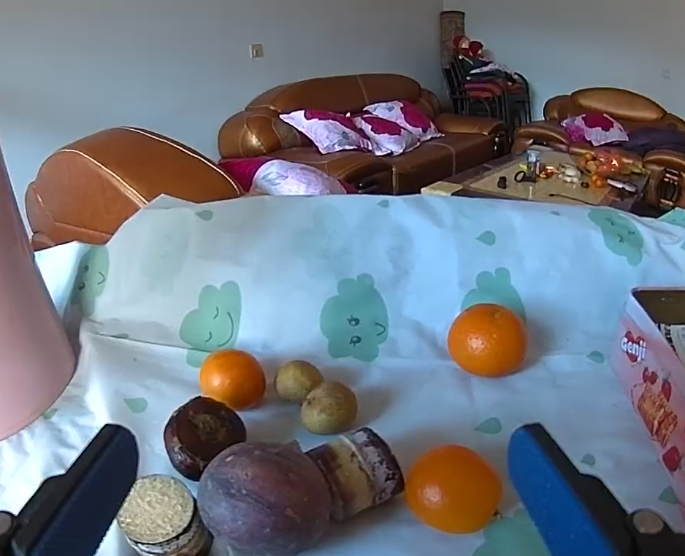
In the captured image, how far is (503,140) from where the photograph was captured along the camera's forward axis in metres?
3.45

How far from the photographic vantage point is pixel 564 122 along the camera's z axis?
3236 millimetres

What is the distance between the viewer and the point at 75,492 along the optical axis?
68 millimetres

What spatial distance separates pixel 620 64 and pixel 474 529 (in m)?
4.52

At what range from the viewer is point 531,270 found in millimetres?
291

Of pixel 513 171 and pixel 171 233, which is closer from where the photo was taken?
pixel 171 233

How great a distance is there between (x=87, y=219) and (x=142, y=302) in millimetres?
1131

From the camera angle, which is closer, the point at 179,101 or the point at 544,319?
the point at 544,319

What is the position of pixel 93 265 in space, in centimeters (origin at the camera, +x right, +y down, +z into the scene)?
(-19.5, -1.1, 31.2)

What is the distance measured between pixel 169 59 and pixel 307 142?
0.94m

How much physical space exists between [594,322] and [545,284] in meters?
0.05

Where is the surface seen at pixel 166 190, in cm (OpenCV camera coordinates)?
(-44.7, -22.9, 106.9)

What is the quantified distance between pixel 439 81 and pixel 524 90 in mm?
884

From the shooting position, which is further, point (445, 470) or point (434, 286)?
point (434, 286)

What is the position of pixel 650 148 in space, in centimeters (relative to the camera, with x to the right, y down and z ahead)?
(237.0, -102.1, 273.8)

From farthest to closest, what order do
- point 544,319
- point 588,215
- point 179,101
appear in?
point 179,101 > point 588,215 > point 544,319

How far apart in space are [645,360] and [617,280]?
0.09 meters

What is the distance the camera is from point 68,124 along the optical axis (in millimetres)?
1840

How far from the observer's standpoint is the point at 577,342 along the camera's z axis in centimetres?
26.7

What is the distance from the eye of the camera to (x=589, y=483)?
0.241 feet

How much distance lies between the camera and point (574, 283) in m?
0.28

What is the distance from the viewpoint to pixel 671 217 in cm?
33.2

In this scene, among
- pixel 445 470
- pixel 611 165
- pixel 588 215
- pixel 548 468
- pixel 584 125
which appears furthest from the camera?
pixel 584 125
